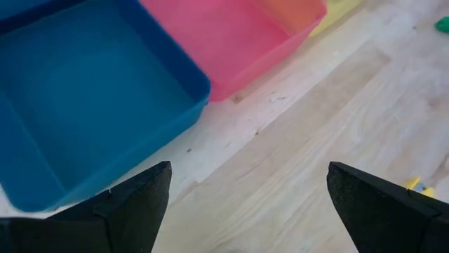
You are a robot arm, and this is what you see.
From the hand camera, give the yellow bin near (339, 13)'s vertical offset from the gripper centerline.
10.8 centimetres up

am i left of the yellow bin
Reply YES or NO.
YES

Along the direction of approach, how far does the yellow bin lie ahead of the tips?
about 31.3 centimetres

